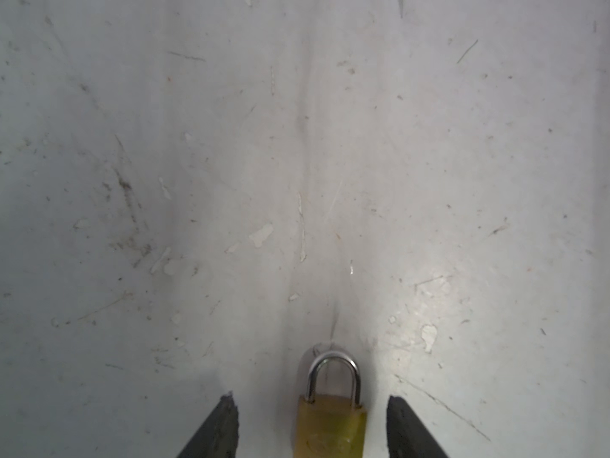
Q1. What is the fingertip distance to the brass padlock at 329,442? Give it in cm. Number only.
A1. 1.3

